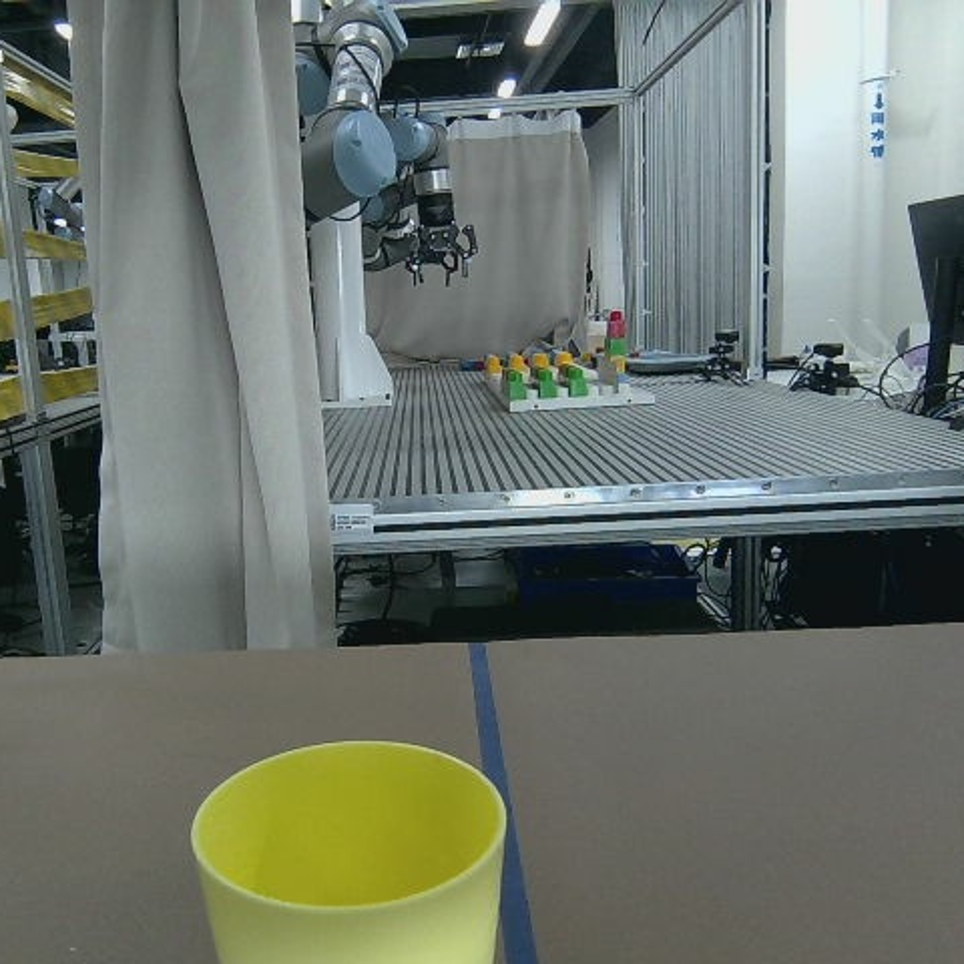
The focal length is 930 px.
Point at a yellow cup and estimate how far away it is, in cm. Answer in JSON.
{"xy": [342, 852], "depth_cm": 26.9}
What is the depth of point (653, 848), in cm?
36.1
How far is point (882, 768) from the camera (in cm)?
40.7
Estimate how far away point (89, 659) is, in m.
0.591
